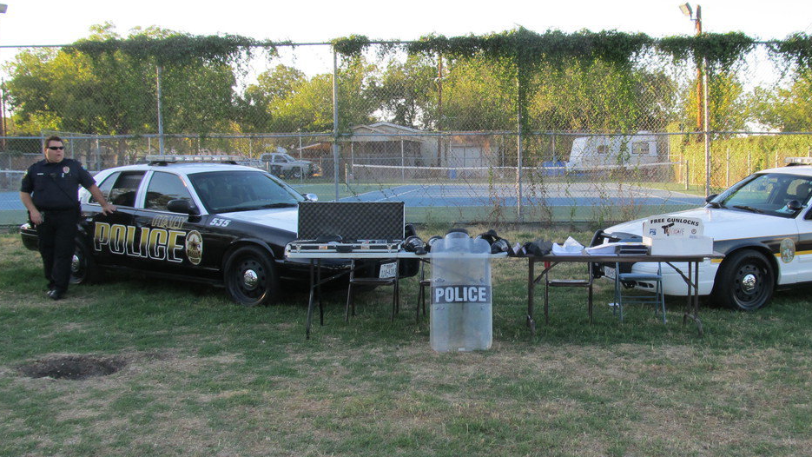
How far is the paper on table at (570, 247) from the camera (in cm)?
628.9
